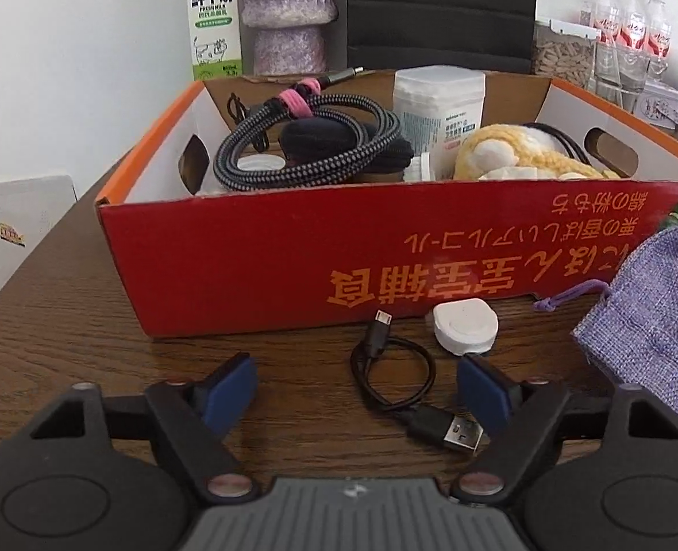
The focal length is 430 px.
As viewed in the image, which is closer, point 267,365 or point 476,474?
point 476,474

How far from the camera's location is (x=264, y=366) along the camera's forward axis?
0.589 ft

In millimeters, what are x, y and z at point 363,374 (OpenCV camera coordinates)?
(10, 40, 170)

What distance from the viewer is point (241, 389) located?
12.9 cm

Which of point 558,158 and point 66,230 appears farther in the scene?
point 66,230

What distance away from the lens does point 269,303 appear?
0.180 meters

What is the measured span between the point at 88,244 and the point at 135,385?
0.141m

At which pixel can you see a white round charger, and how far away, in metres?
(462, 325), 0.177 metres

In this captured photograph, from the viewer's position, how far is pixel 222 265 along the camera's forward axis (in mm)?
164

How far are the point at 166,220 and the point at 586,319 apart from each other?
171 millimetres

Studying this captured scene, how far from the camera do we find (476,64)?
0.515m

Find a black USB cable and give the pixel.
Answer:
[399,386]

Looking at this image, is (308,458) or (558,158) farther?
(558,158)

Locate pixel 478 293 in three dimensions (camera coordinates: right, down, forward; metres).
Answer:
(0.065, 0.009, 0.192)

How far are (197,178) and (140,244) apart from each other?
0.109 metres

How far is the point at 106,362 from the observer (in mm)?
179

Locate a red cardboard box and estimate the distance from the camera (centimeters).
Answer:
[302,259], 16.6 centimeters

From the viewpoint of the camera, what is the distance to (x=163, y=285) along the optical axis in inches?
6.59

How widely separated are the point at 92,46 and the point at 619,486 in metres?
0.857

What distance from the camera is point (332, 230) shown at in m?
0.159
